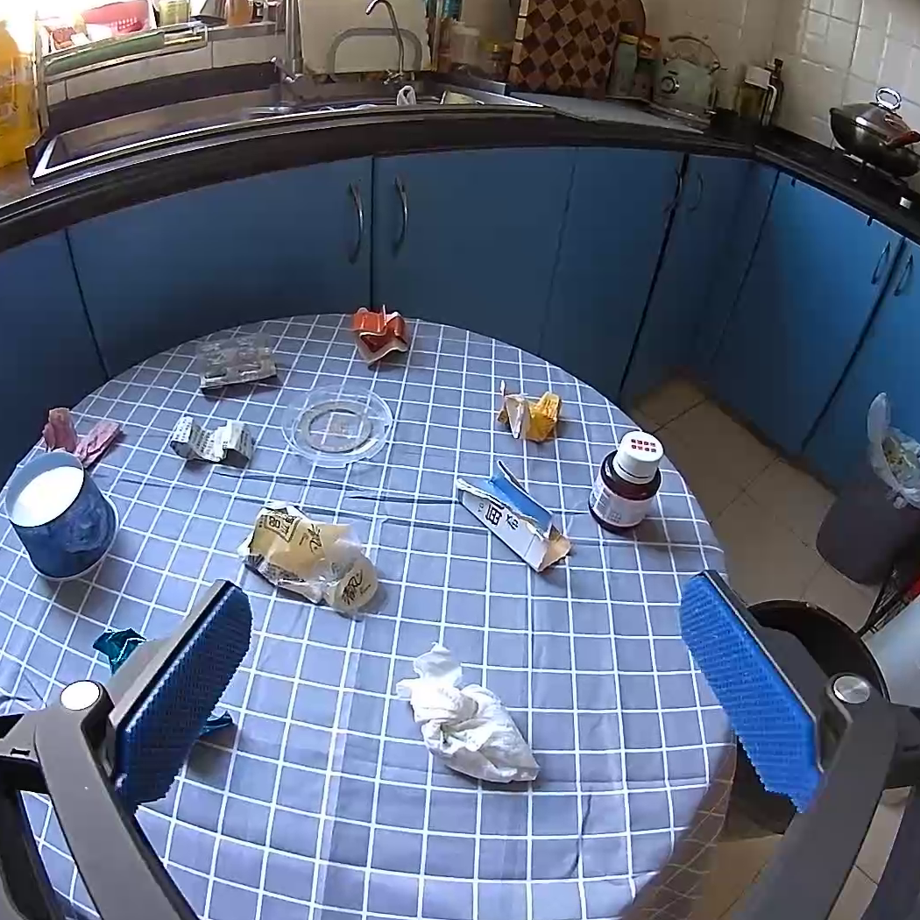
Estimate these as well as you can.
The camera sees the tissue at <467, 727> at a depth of 0.24 m.
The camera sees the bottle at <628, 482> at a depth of 0.35 m.
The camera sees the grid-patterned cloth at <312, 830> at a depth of 0.21 m.
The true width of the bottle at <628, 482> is 0.04 m.
